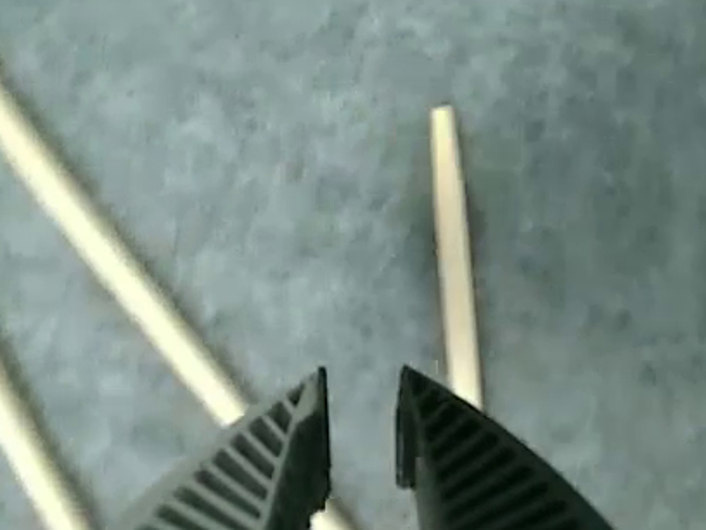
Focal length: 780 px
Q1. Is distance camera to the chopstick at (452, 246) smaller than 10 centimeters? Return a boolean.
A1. false

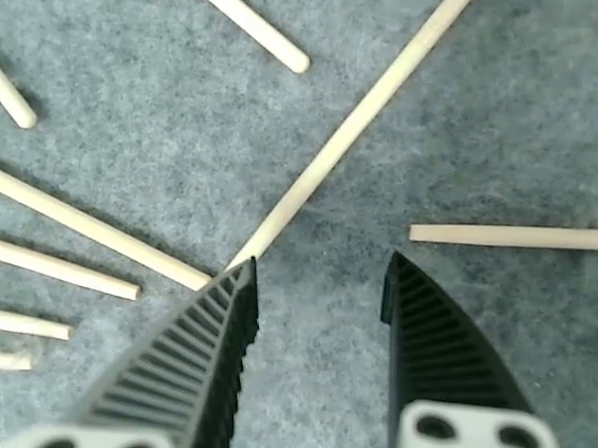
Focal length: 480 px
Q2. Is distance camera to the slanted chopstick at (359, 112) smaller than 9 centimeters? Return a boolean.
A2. false

